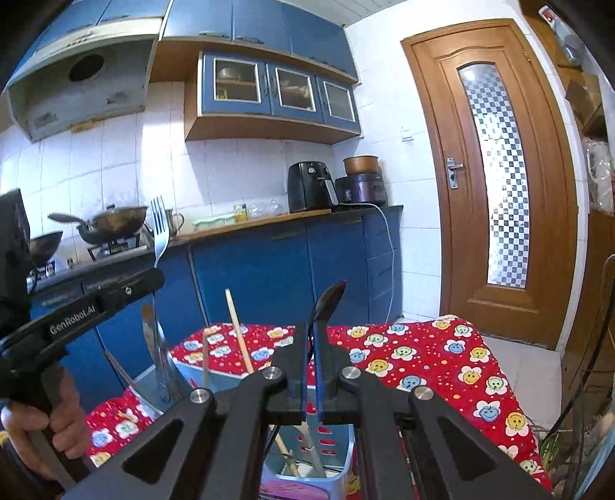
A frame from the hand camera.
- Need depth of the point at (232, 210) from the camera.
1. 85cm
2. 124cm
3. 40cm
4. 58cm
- 2.
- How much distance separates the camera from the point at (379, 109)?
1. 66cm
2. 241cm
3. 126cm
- 3.
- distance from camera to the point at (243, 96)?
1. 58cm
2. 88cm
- 2.
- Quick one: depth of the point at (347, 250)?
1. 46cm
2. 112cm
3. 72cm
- 2.
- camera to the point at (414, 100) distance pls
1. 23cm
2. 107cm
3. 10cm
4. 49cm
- 2.
